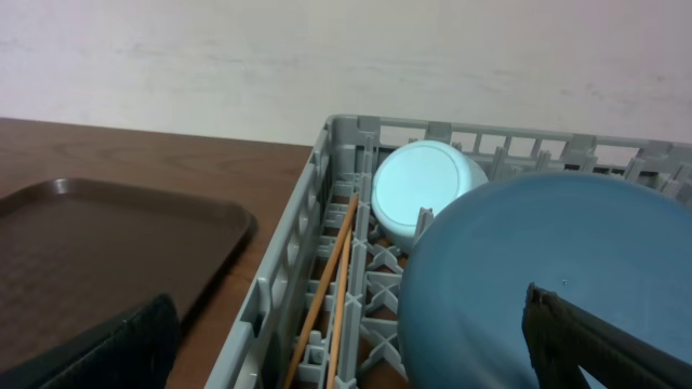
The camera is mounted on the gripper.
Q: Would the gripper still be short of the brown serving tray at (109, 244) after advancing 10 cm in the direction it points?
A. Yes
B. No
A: A
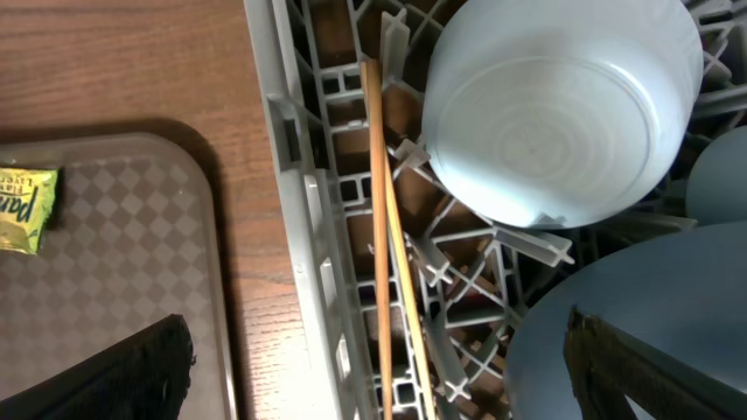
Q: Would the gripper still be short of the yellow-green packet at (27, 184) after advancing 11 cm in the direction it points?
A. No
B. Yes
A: B
